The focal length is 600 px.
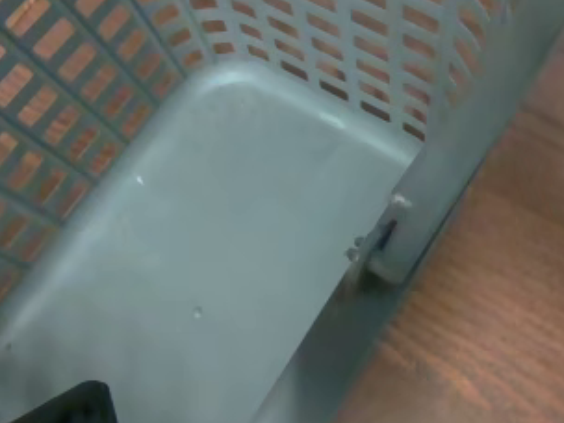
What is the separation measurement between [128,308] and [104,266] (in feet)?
0.12

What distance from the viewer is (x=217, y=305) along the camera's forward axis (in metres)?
0.43

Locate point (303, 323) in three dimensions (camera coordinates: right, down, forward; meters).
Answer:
(0.016, 0.075, 0.410)

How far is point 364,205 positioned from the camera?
0.42 m

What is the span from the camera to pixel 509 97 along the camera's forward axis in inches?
6.44

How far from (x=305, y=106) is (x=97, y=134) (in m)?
0.14

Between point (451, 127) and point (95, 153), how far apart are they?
0.33 meters

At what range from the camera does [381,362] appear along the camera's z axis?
16.33 inches

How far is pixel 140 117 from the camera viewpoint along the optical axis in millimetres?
464

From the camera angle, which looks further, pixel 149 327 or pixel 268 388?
pixel 149 327

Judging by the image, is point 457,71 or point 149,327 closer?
point 457,71

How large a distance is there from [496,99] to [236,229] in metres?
0.30

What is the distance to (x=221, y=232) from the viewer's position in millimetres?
444

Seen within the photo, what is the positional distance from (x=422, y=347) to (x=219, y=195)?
18.1 centimetres

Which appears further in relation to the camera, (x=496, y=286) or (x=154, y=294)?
(x=154, y=294)

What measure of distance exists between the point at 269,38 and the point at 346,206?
129 millimetres

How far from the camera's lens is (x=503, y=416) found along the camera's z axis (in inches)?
15.09

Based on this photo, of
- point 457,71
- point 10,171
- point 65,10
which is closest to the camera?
point 457,71

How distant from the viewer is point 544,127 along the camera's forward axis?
44.4 centimetres

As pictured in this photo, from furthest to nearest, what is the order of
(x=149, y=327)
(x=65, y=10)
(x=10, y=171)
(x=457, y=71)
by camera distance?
(x=149, y=327) > (x=10, y=171) > (x=65, y=10) > (x=457, y=71)

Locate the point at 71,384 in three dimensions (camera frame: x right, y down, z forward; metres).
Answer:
(-0.135, 0.115, 0.432)

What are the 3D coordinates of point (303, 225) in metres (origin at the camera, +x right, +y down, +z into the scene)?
(0.017, 0.010, 0.432)

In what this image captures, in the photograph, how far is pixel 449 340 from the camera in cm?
40.8
